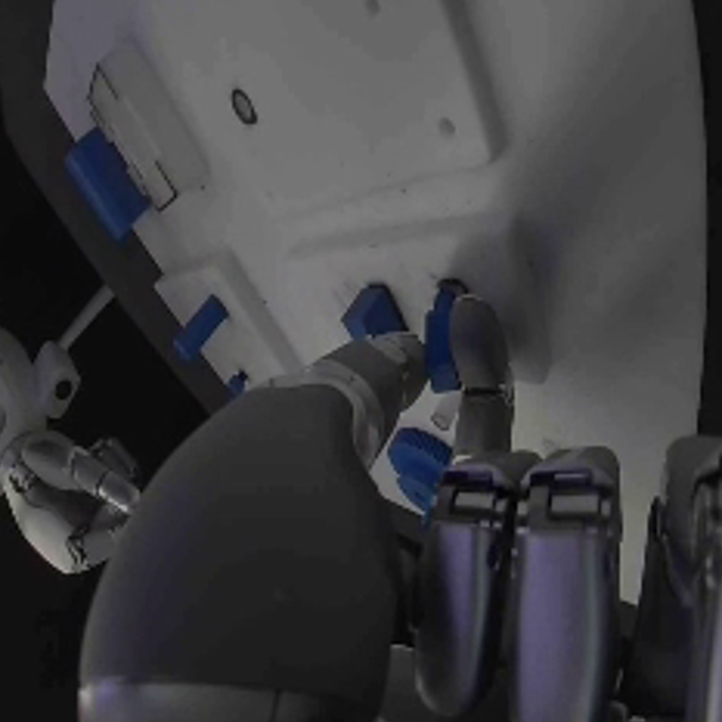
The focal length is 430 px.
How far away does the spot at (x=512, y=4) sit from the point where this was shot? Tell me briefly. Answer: 8.0 cm, roughly.
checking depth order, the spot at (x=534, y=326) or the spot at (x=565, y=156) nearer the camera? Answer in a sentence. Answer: That would be the spot at (x=565, y=156).
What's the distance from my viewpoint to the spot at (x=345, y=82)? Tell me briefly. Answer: Maybe 11.2 cm.
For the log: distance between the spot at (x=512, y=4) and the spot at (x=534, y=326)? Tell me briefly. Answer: 7.6 cm
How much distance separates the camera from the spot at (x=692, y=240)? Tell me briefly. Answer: Depth: 8.3 cm.
